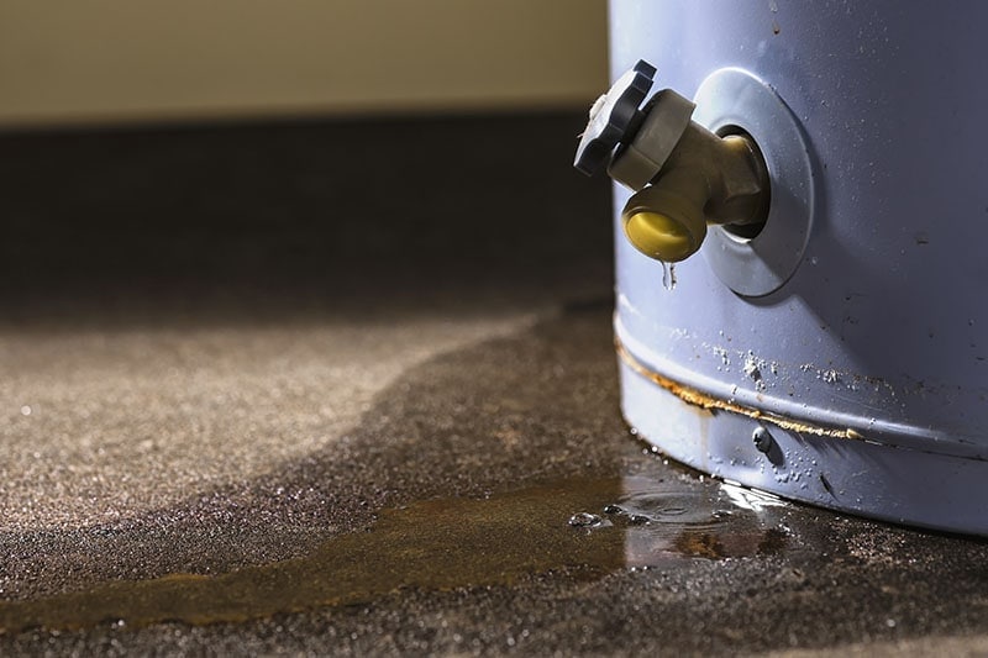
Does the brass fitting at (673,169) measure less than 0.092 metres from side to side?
Yes.

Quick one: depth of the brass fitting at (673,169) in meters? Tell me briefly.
0.725 metres.

